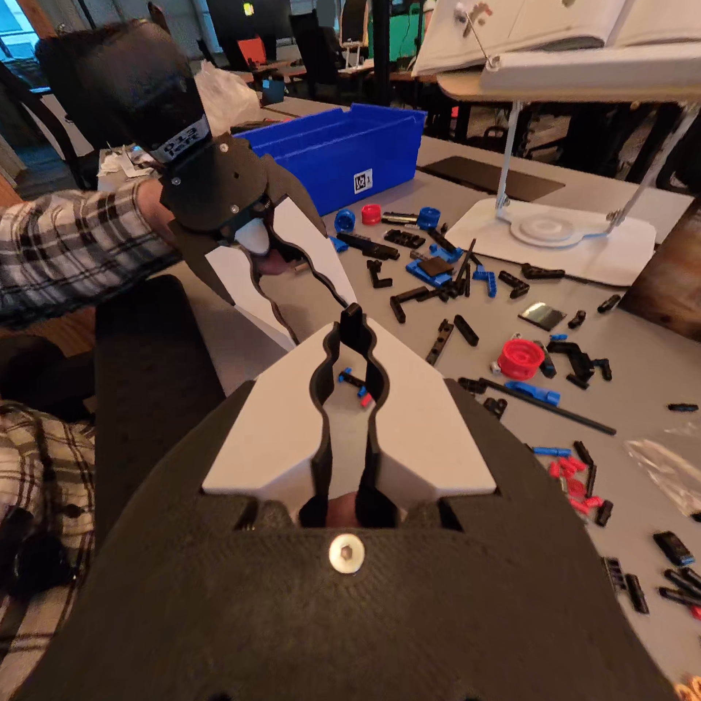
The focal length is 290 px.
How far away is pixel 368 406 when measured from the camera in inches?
9.74

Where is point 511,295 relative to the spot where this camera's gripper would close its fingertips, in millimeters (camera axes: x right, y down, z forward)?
(173, -44, 164)

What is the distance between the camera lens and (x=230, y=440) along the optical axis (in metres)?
0.07

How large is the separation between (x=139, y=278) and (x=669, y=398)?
491 millimetres

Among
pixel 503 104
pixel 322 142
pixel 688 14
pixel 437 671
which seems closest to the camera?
pixel 437 671

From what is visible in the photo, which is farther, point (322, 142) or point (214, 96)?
point (214, 96)

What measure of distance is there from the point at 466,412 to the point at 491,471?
0.02 m

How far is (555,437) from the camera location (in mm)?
214

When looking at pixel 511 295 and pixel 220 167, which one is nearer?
pixel 220 167

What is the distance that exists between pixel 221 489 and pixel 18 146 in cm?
698.0

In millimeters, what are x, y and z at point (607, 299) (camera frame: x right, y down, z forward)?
(256, -50, 293)

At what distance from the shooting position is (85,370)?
1.393 ft

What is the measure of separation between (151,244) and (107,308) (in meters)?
0.13

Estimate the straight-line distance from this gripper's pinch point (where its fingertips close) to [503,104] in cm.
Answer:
222.1

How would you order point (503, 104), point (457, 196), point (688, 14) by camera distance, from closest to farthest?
point (688, 14) → point (457, 196) → point (503, 104)

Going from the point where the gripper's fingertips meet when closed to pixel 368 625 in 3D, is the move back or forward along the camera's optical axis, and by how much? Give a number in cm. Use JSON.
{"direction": "back", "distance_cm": 11.1}

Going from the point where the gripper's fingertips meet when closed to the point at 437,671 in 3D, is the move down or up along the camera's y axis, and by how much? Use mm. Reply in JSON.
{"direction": "down", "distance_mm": 57}

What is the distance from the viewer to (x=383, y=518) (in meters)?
0.18

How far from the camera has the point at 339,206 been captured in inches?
20.20

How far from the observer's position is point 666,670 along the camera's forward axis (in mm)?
136

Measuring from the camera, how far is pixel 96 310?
1.139 ft

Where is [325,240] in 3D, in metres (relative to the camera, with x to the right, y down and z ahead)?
(-0.019, -0.081, 0.218)

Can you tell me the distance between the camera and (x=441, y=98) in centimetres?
218.2

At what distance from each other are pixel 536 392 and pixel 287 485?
23.6 cm

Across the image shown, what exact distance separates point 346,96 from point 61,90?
2.21 meters

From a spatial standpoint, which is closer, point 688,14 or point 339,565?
point 339,565

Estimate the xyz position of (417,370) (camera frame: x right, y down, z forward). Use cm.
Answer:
(2.2, 0.7, 9.9)
